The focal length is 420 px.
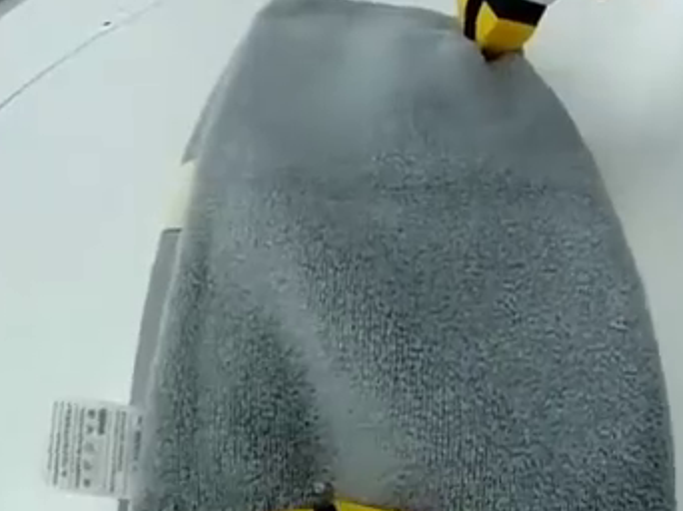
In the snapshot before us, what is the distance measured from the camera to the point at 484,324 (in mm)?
130

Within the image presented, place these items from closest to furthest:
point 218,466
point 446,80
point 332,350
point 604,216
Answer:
point 218,466, point 332,350, point 604,216, point 446,80

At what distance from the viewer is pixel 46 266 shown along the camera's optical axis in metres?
0.179

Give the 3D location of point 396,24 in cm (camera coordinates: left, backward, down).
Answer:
(-3.4, -23.8, -14.7)

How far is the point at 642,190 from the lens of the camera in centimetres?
18.1

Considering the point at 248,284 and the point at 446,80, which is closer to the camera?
the point at 248,284

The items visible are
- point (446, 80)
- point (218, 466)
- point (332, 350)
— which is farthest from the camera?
point (446, 80)

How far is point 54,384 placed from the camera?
14.4 cm

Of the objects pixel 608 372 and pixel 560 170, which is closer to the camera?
pixel 608 372

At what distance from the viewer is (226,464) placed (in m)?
0.107

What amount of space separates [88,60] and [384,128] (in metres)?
0.301

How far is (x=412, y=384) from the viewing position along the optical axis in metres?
0.120

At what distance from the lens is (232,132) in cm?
18.3

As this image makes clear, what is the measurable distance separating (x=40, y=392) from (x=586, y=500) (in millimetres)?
213

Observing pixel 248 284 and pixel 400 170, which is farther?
pixel 400 170

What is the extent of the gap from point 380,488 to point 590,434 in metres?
0.069

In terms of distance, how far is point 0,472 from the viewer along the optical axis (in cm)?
12.2

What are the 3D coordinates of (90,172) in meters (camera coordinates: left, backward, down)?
(0.144, -0.213, -0.053)

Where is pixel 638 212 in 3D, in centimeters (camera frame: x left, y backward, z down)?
(-14.7, -17.3, -2.7)

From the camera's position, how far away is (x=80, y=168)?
21.7 centimetres

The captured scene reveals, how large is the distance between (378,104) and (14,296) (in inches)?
8.11

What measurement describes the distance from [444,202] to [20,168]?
27.5 centimetres

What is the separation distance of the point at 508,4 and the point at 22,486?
0.317 meters
